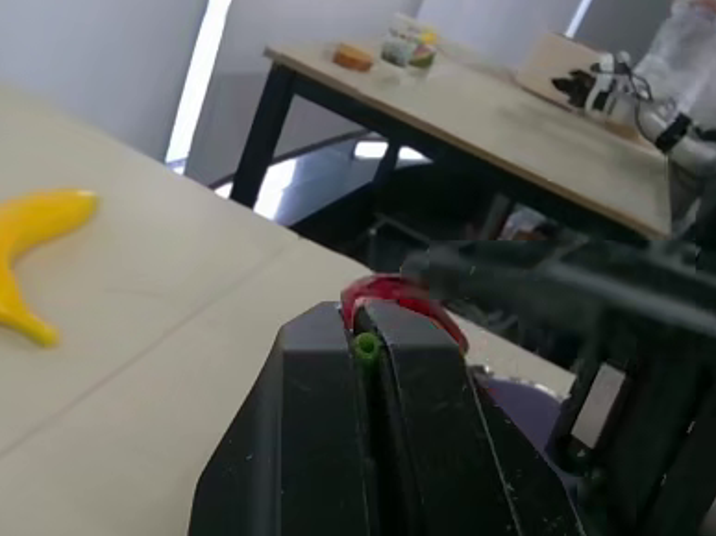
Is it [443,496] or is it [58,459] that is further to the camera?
[58,459]

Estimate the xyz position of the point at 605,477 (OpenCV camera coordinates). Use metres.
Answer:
(0.053, 0.045, 0.163)

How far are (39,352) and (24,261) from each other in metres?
0.098

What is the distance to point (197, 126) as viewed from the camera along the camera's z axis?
1.329m

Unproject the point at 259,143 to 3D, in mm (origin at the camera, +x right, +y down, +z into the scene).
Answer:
(-183, -233, 1349)

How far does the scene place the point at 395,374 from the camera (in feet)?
0.240

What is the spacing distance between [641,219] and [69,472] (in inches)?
43.56

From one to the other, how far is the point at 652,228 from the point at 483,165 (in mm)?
287

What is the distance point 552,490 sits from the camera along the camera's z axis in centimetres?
6.6

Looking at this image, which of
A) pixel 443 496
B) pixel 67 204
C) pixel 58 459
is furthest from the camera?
pixel 67 204

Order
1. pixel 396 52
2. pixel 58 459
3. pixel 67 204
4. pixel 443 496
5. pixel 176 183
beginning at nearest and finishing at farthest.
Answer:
pixel 443 496 < pixel 58 459 < pixel 67 204 < pixel 176 183 < pixel 396 52

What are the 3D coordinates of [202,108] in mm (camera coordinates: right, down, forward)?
(-285, -294, 1317)

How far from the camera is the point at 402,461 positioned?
0.065 m

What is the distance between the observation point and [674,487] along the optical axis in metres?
0.149

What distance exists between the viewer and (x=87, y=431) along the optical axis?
0.378m

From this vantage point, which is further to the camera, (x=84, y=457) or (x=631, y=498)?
(x=84, y=457)

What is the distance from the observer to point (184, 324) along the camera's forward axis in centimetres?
49.6

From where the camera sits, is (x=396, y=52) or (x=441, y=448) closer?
(x=441, y=448)

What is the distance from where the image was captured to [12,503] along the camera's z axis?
32.3 cm

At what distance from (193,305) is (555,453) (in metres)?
0.384

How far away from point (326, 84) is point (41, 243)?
2.854 feet

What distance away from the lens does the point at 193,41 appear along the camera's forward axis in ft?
4.105

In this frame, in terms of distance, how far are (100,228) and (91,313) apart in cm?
11.6
